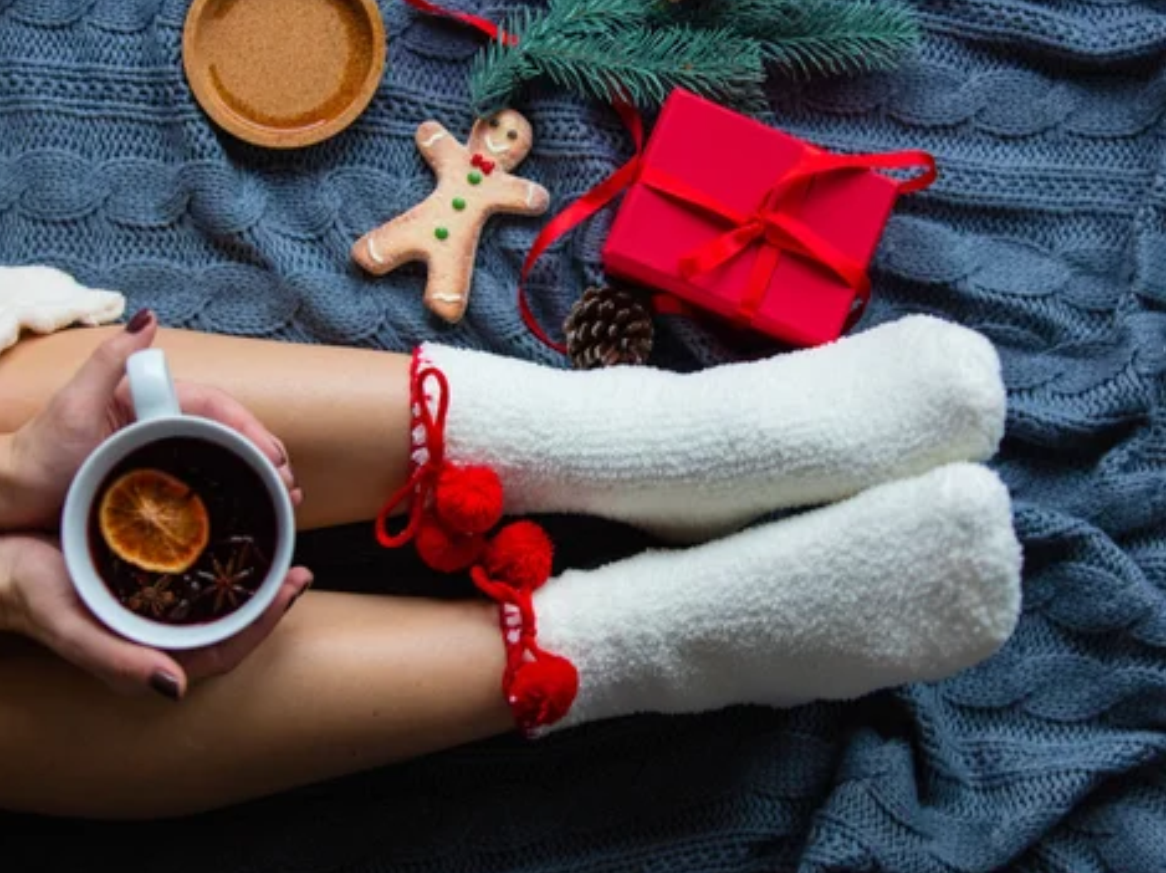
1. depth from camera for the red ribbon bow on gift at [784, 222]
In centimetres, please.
118.8
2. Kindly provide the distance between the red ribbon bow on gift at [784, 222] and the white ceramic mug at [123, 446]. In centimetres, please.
39.8
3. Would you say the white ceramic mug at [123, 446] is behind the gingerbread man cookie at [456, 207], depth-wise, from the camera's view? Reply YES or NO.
NO.
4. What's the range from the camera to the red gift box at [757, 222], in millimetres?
1189
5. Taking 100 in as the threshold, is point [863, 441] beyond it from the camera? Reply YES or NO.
NO.
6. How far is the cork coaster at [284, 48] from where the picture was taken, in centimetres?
122.3
